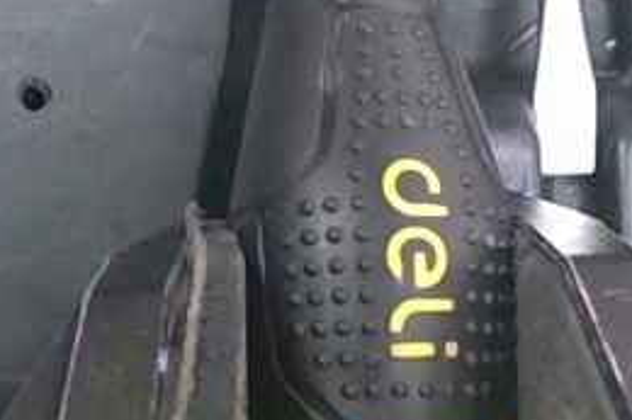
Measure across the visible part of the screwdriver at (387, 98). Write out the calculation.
Real size ≈ 2.0 cm
Edge pixels: (249, 108), (472, 92)
Size in pixels = √((472 − 249)² + (108 − 92)²) = 224 px
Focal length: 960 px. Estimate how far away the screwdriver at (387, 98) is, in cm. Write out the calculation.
Distance = focal length × real size / size in pixels = 960 × 2.0 / 224 = 8.6 cm
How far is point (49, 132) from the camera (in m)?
0.110
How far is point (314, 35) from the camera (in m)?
0.086
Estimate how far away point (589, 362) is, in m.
0.066
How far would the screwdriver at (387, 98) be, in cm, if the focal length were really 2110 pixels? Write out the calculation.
Distance = focal length × real size / size in pixels = 2110 × 2.0 / 224 = 18.8 cm
